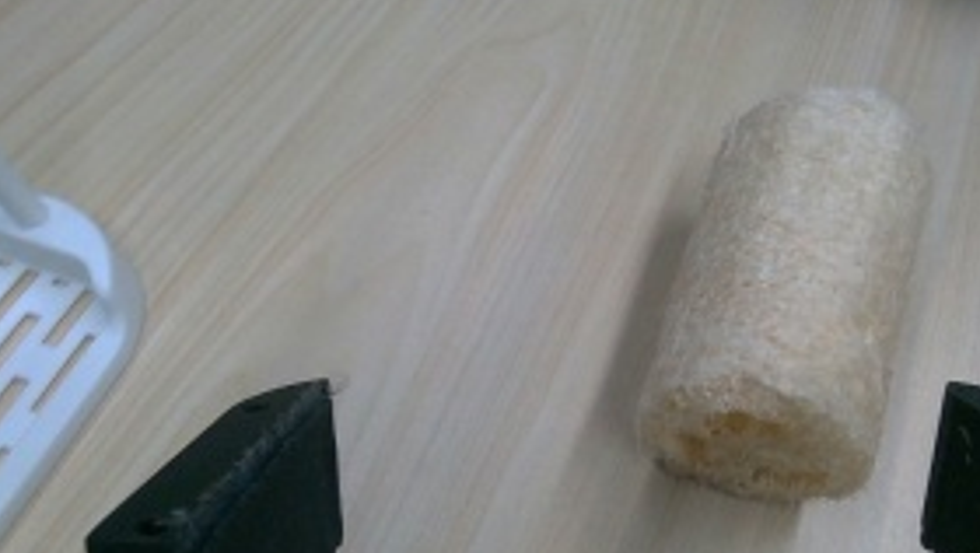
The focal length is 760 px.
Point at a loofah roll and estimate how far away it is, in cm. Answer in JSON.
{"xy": [785, 299], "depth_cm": 14.1}
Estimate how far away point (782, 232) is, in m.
0.15
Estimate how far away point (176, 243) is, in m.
0.20
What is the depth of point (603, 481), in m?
0.17
